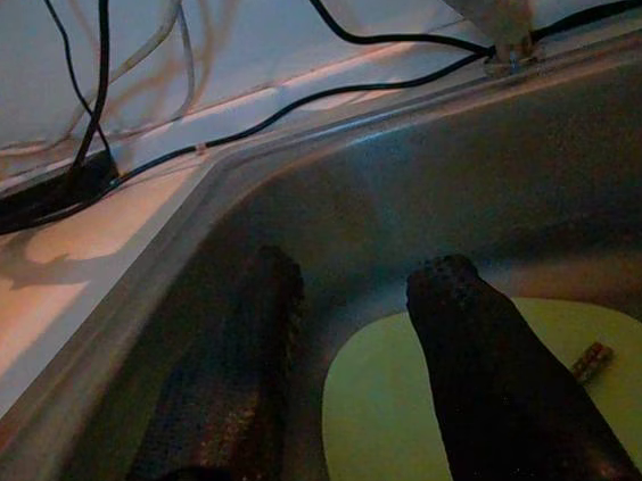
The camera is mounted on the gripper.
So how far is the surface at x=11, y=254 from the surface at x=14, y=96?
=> 18.2 cm
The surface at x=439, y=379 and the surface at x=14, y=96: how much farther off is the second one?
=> 38.8 cm
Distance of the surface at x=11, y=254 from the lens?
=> 39.8 cm
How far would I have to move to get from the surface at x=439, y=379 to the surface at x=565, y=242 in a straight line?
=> 33.7 cm
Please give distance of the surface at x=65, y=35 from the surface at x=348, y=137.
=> 29.1 cm
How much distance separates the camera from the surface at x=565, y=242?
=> 36.6 cm
